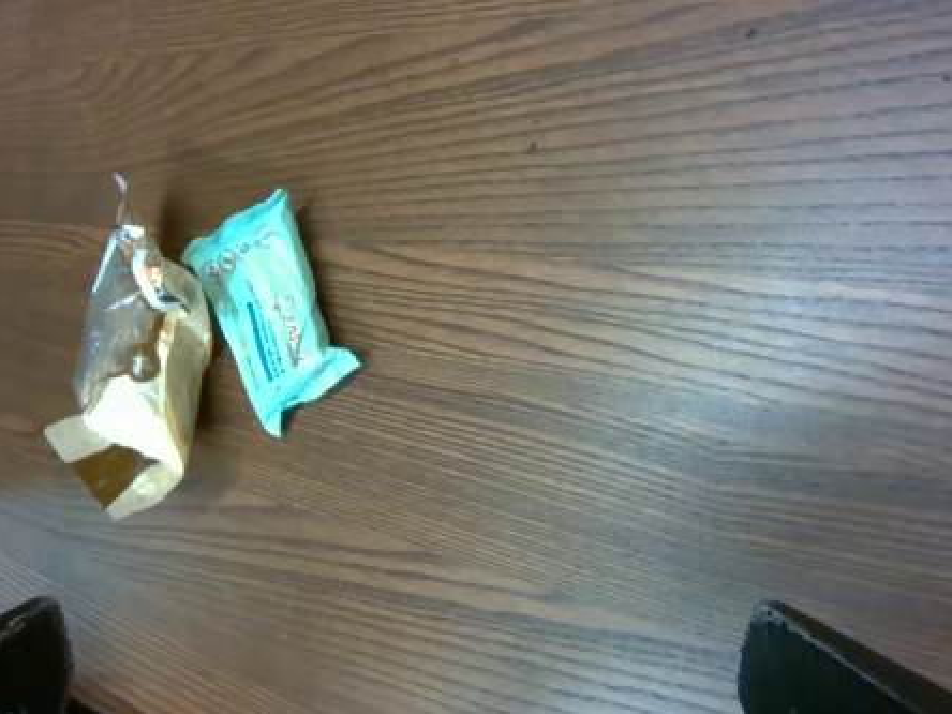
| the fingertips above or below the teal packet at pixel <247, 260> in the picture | Below. |
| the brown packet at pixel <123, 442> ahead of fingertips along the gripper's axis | 287 mm. |
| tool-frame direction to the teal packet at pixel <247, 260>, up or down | Down. |
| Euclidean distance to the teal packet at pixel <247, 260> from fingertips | 340 mm. |
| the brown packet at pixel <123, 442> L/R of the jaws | Left. |
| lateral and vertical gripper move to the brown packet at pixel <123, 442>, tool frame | Left 167 mm, down 132 mm. |
